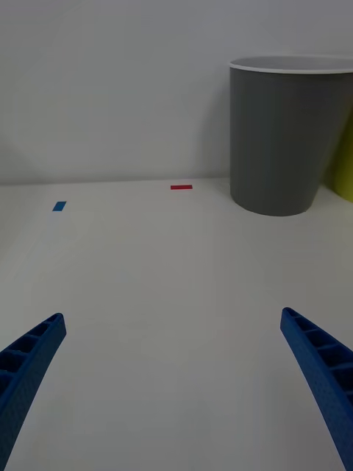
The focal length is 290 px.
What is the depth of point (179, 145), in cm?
59.9
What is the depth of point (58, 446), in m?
0.236
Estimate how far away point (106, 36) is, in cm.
48.3
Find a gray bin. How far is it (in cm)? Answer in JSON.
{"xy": [287, 140], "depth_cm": 42.0}
